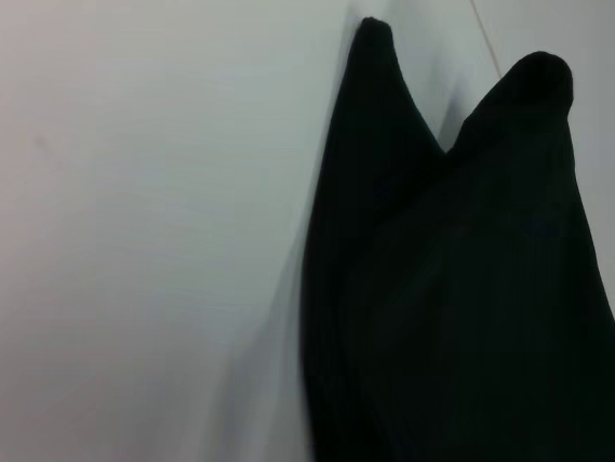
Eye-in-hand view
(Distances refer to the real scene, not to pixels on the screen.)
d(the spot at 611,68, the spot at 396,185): 65.9 centimetres
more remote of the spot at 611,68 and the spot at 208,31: The spot at 611,68
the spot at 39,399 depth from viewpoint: 12.0 centimetres
